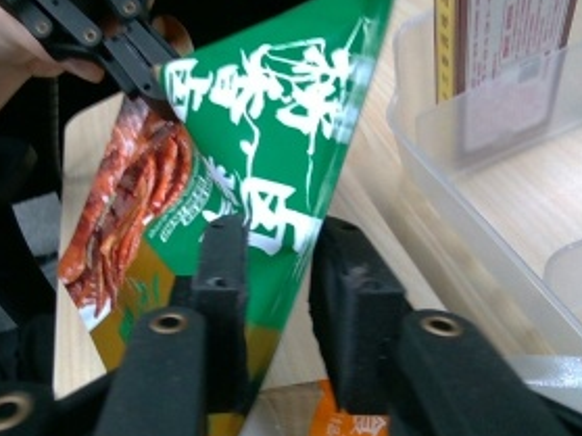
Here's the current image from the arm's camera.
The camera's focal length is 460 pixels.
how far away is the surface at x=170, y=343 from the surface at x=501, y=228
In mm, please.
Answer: Approximately 243 mm
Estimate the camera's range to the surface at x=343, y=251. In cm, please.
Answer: Approximately 8.9 cm
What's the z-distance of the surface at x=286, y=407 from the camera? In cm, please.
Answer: Approximately 18.9 cm
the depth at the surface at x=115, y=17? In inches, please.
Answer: Approximately 7.6 in
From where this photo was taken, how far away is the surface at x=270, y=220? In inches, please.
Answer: Approximately 5.0 in
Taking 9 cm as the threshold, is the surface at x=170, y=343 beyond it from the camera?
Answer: No
